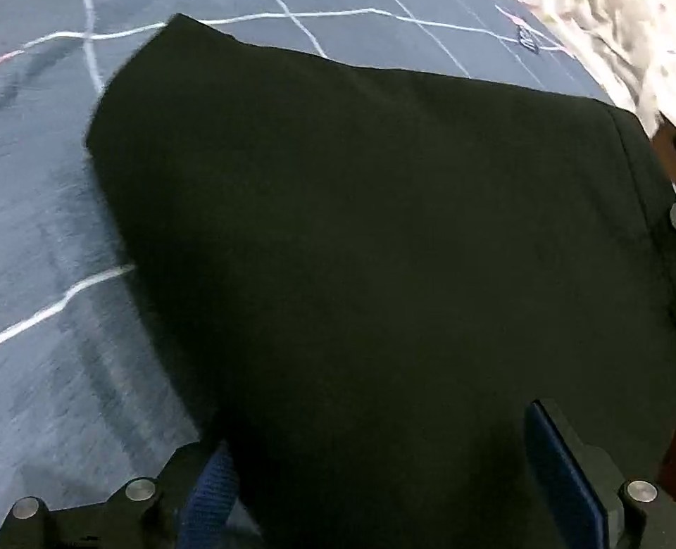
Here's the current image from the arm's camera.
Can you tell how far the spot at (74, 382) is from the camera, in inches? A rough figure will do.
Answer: 4 in
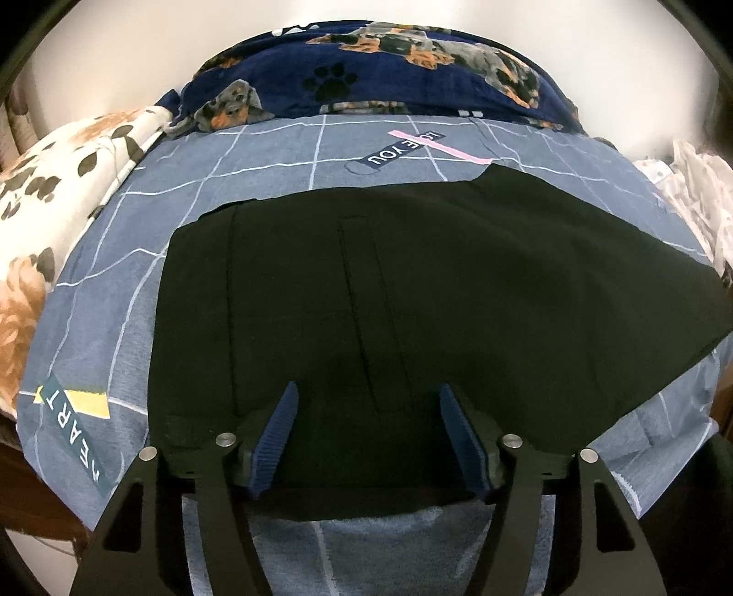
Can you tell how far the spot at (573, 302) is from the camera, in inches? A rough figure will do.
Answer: 6 in
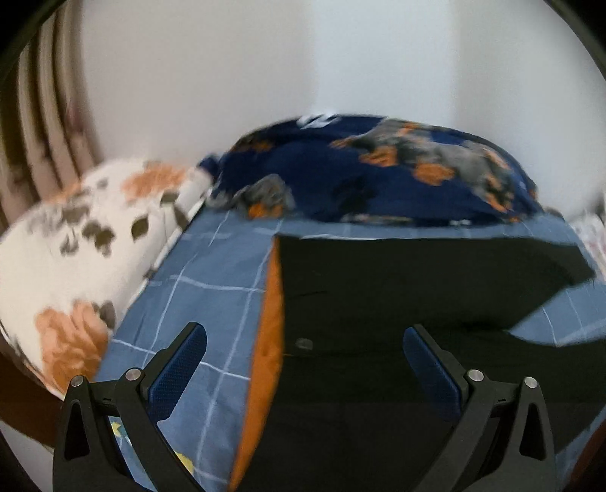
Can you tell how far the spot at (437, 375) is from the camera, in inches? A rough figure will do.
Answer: 3 in
